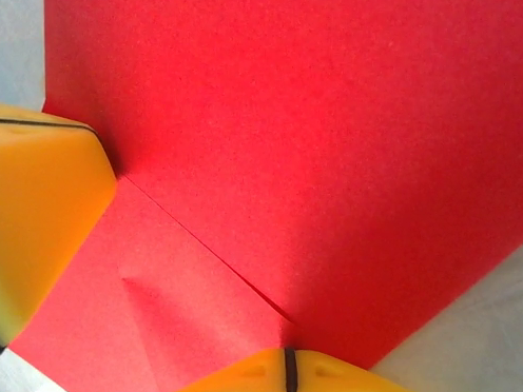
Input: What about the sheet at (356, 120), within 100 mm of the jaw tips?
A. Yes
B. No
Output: A
